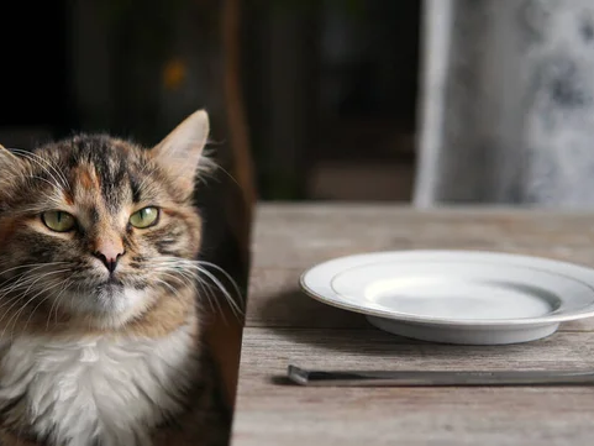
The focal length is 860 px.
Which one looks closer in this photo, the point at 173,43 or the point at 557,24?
the point at 557,24

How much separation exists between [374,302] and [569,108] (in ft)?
4.97

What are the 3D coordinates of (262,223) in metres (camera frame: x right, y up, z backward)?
(-0.06, 0.00, -1.40)

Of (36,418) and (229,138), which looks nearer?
(36,418)

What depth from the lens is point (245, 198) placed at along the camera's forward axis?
2786mm

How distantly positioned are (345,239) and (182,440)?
0.45 meters

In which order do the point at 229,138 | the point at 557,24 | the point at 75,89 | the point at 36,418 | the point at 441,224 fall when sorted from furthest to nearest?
the point at 75,89
the point at 229,138
the point at 557,24
the point at 441,224
the point at 36,418

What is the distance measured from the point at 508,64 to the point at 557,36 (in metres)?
0.13

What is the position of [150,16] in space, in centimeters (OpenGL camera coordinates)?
(-52, 73, -305)

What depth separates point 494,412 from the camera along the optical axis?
0.66 metres

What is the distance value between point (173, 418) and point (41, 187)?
0.96ft

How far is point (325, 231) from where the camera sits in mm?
1342

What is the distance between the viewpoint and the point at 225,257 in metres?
2.86

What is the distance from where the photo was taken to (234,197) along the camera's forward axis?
9.32ft

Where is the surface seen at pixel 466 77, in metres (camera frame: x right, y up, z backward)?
(0.44, 0.38, -2.25)

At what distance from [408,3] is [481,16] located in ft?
5.75

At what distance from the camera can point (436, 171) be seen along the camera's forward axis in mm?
2357

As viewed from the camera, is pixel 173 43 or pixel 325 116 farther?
pixel 325 116

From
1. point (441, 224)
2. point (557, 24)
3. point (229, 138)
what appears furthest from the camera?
point (229, 138)

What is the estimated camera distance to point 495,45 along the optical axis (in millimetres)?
2190

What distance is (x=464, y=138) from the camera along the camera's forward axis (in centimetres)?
231

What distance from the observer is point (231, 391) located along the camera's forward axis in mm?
1568

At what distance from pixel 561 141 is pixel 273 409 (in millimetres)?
1766
